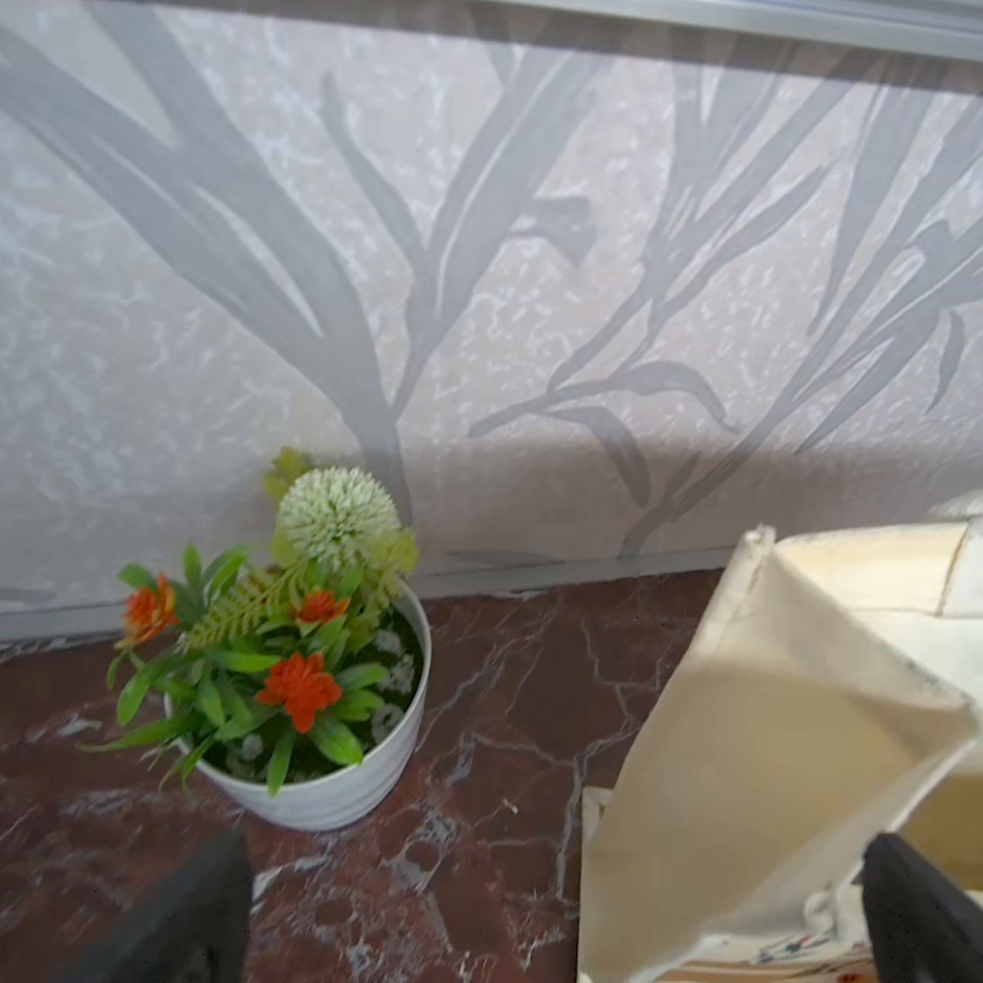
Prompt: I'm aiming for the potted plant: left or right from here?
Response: Left

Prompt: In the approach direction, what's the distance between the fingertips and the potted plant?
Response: 15.3 centimetres

